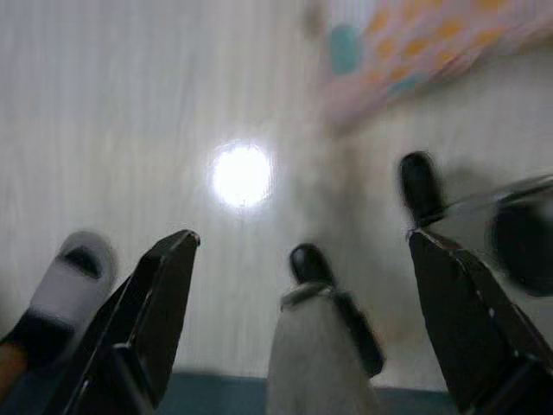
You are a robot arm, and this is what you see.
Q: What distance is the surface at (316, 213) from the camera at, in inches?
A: 24.7
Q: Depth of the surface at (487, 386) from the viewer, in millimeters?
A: 71
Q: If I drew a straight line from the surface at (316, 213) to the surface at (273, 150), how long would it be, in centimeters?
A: 13.6
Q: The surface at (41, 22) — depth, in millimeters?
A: 592
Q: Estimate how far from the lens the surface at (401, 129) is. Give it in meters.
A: 0.602
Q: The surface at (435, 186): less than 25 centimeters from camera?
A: No
